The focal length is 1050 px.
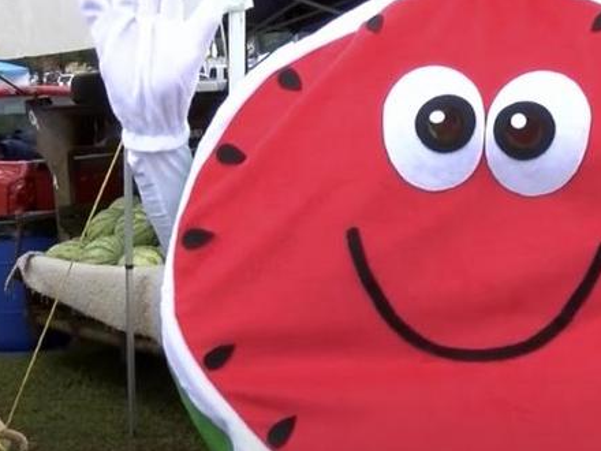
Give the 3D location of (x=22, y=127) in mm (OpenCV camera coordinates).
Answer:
(-2216, -783, 8797)

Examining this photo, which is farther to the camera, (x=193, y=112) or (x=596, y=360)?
(x=193, y=112)

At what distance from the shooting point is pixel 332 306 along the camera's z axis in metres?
1.73

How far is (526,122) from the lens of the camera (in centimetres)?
167

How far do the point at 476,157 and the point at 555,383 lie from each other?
39 cm

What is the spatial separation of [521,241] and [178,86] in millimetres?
679

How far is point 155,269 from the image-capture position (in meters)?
5.70

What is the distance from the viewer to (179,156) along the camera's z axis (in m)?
2.02

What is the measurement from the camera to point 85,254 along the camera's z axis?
6213 mm

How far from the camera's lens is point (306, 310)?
1746mm

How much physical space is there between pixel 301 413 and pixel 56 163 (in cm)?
596

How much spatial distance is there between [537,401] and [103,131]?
6.56 meters

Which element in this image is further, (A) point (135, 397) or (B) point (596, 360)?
(A) point (135, 397)

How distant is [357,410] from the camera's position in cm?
169

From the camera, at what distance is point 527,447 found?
62.7 inches

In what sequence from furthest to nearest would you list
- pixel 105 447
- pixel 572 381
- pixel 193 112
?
1. pixel 193 112
2. pixel 105 447
3. pixel 572 381

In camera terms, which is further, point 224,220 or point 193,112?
point 193,112

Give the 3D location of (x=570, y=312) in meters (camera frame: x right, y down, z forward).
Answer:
(0.43, 0.14, 1.66)

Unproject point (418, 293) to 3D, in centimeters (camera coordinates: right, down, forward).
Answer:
(19, 11, 171)

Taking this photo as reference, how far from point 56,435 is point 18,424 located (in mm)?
335

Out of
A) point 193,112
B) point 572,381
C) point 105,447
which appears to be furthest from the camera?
point 193,112

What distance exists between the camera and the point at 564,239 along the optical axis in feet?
5.47

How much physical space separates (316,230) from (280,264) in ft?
0.27
